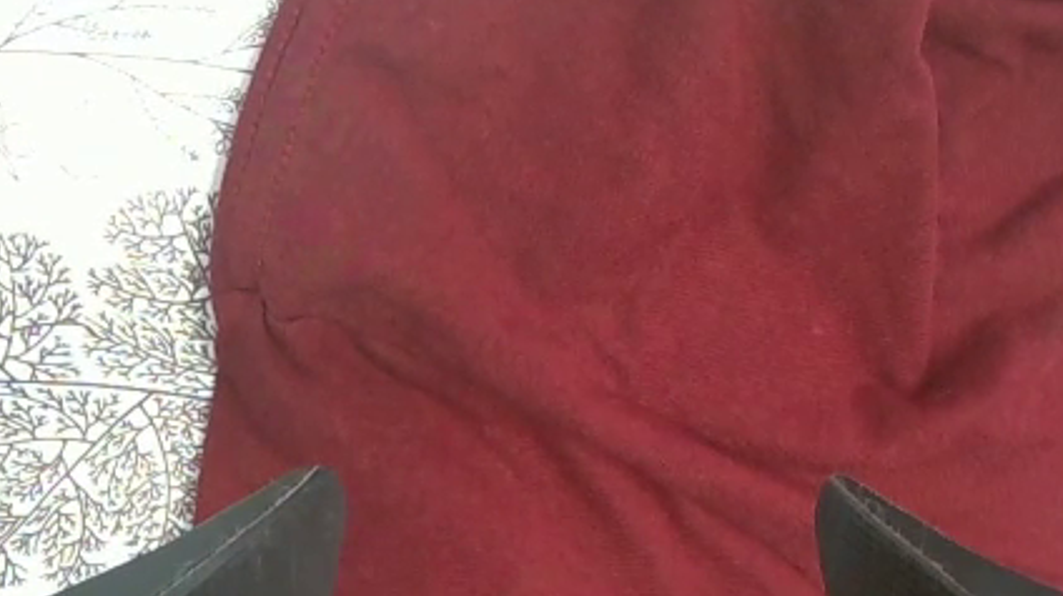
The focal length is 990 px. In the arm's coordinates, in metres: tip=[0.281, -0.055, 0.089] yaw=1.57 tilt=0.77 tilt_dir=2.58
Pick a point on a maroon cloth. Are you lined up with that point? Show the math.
Maroon cloth: pixel (730, 133)
Going straight down, the gripper lands at: (420, 386)
Gap right in the picture ≈ 0.074 m
Gap up in the picture ≈ 0.053 m
Picture right, in the arm's axes = (cos(yaw), sin(yaw)) = (cos(1.57), sin(1.57)) = (0.001, 1.000)
Picture up, in the arm's axes = (-sin(yaw), cos(yaw)) = (-1.000, 0.001)
Move = gap right · picture right + gap up · picture up = 0.074 · (0.001, 1.000) + 0.053 · (-1.000, 0.001) = (-0.053, 0.074) m
Goal = tip + move = (0.281, -0.055) + (-0.053, 0.074) = (0.228, 0.019) m
Distance to move = √((-0.053)² + 0.074²) = 0.091 m
Lined up (within 0.02 m)? 0.091 ≥ 0.02, so no
